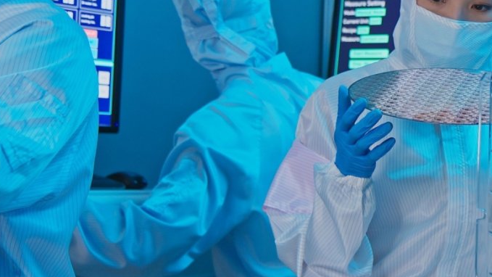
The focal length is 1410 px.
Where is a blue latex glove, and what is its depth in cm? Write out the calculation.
Location: (359, 137)
Opposite edges: (345, 86), (365, 178)
Span in the image = √((365 − 345)² + (178 − 86)²) = 94 px
Physical span ≈ 13.3 cm
Depth = focal length × physical span / span in the image = 1410 × 13.3 / 94 = 199.5 cm
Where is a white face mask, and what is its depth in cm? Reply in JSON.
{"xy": [451, 41], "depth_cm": 227.2}
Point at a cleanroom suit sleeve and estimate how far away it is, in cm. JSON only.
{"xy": [322, 209], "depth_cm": 208.8}
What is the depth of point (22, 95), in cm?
218.7
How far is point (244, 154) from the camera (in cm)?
330.5
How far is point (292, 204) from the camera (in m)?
2.18
